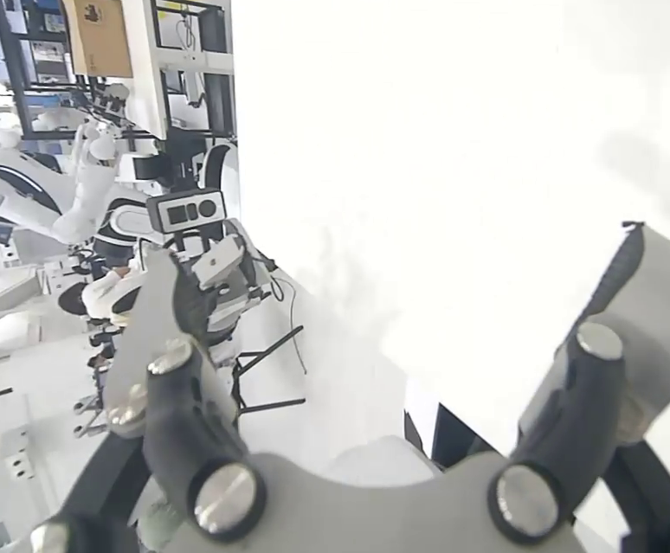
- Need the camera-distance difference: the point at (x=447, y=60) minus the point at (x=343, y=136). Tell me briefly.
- Estimated -14.4 cm.
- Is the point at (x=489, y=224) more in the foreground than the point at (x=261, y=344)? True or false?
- True.
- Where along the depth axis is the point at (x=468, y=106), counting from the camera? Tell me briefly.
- Looks like 27.5 cm.
